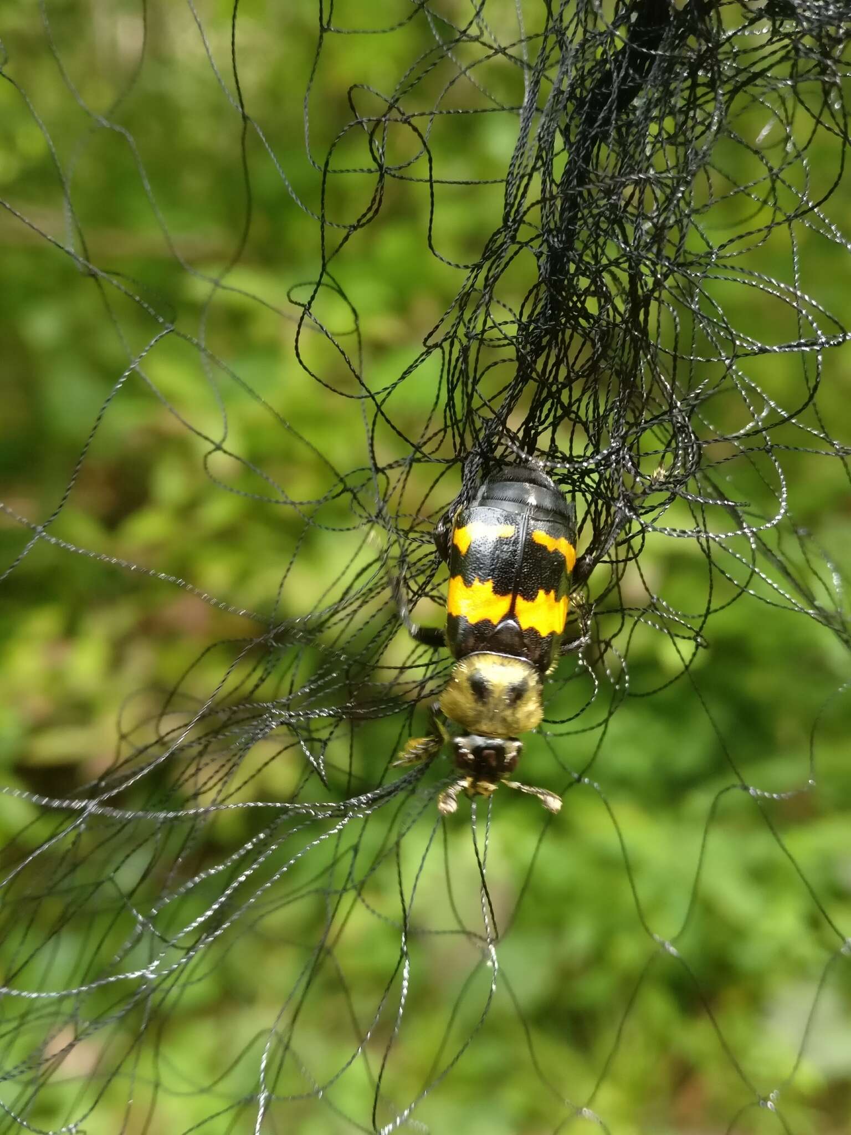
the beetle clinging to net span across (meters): 0.009
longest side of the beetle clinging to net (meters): 0.020
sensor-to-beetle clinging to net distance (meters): 0.066
